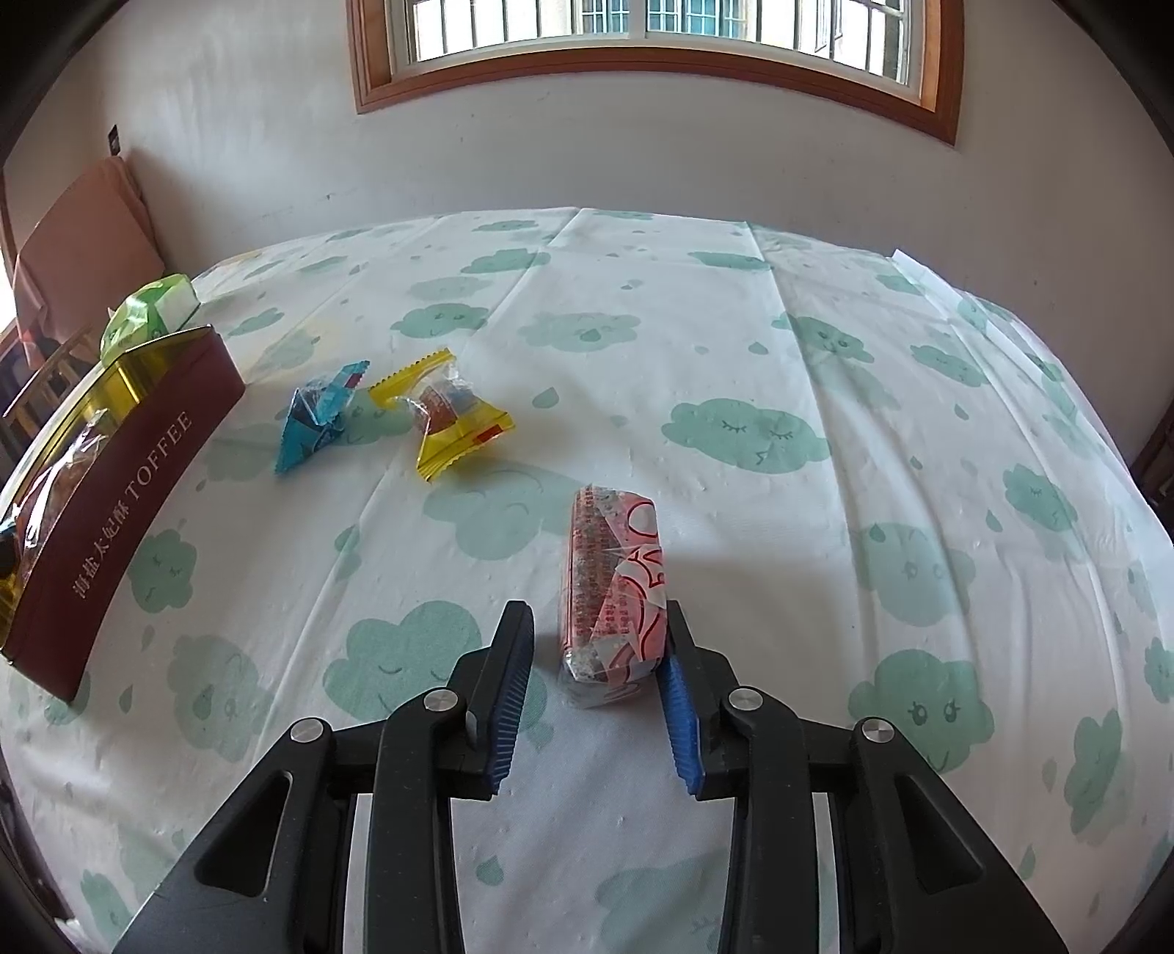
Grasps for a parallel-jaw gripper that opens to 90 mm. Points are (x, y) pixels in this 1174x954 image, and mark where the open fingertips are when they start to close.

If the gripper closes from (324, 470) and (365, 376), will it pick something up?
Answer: Yes

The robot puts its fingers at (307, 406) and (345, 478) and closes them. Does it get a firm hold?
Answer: Yes

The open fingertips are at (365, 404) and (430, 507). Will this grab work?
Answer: No

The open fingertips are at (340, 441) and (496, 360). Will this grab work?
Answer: No

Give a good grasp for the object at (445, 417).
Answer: [[395, 445], [492, 391]]

